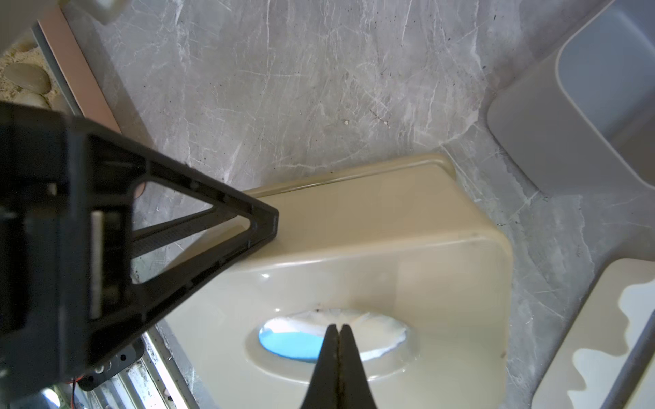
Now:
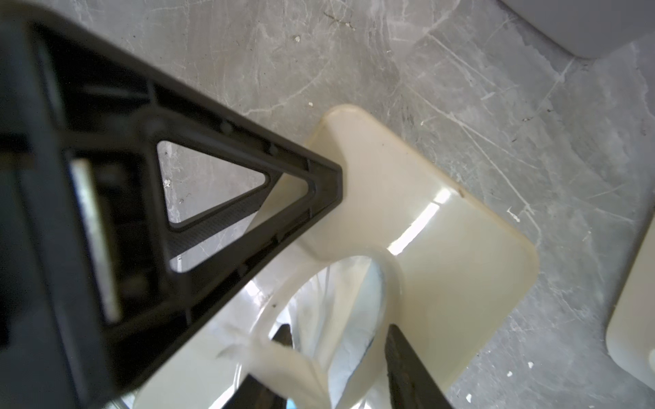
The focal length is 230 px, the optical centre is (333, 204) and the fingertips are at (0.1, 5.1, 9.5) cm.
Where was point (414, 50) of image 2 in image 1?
[430, 154]
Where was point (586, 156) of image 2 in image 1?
[537, 262]
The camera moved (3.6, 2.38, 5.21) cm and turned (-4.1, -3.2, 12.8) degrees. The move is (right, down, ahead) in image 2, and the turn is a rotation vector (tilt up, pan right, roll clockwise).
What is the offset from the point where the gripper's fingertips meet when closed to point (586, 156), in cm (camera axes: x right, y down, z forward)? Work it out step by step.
Match in image 1: (537, 262)
Lens distortion: small, but non-square pixels can throw off triangulation
Depth ~ 17.5 cm
Right of the camera ~ 19.2 cm
Down from the camera ~ -3.4 cm
From the fingertips = (right, down, depth) - fingertips = (19.2, -3.4, 17.5) - (0.1, 5.1, 9.5) = (19.1, -8.5, 8.0) cm
Would the fingertips close on that exact spot? no
